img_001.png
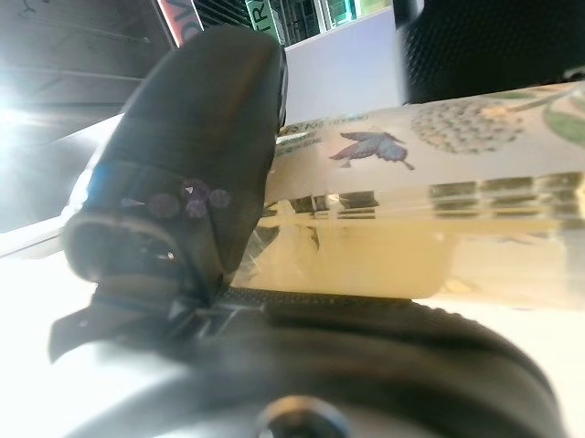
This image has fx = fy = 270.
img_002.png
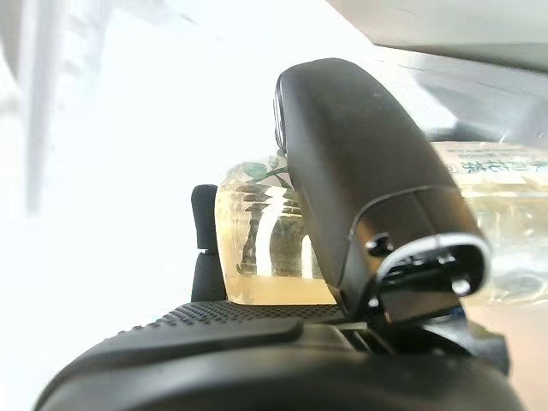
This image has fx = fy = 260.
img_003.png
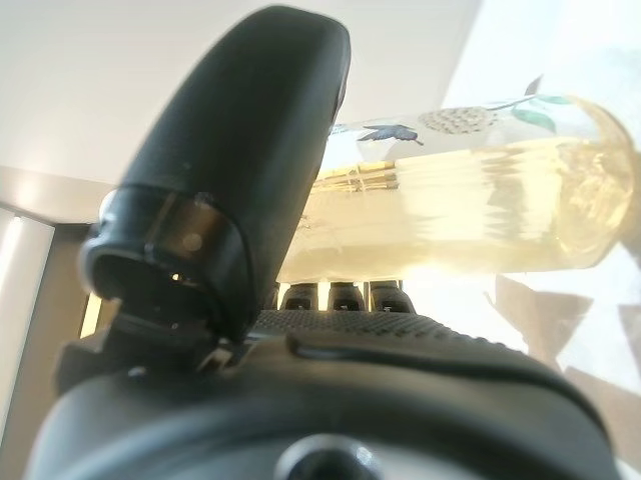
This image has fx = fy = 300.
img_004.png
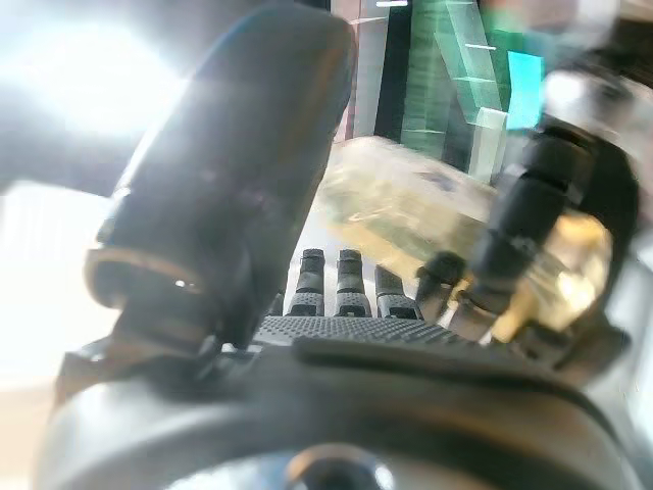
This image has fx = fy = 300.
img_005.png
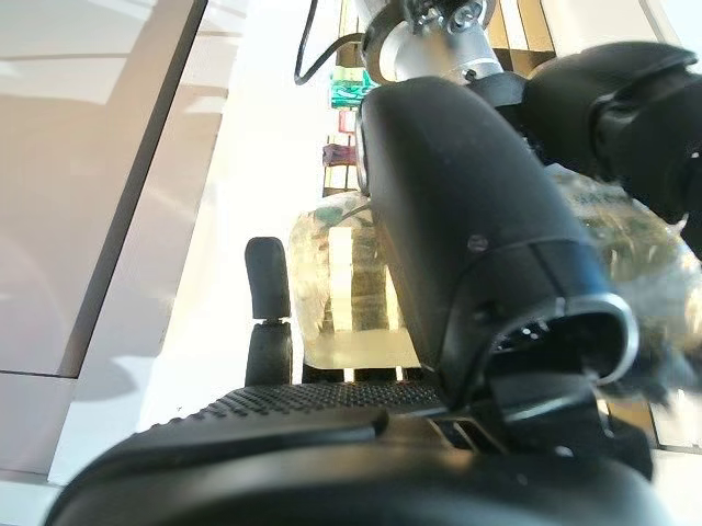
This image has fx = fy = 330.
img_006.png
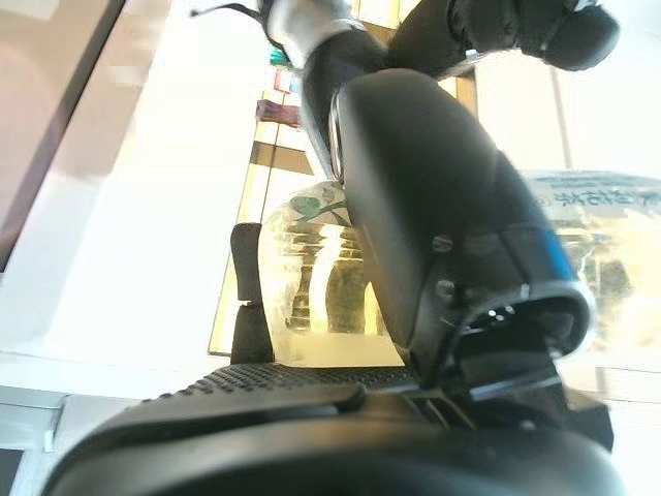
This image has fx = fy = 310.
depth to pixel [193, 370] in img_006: 20.5 centimeters
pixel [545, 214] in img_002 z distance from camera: 7.6 centimeters
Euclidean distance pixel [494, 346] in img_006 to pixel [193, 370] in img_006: 20.2 centimeters
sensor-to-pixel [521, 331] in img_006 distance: 5.1 centimeters
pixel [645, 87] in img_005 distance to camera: 8.1 centimeters
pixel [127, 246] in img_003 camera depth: 4.0 centimeters
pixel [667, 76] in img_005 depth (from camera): 7.9 centimeters
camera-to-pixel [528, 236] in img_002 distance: 7.7 centimeters
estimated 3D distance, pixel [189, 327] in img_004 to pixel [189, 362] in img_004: 0.5 centimeters
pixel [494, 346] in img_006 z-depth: 5.2 centimeters
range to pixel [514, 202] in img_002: 7.7 centimeters
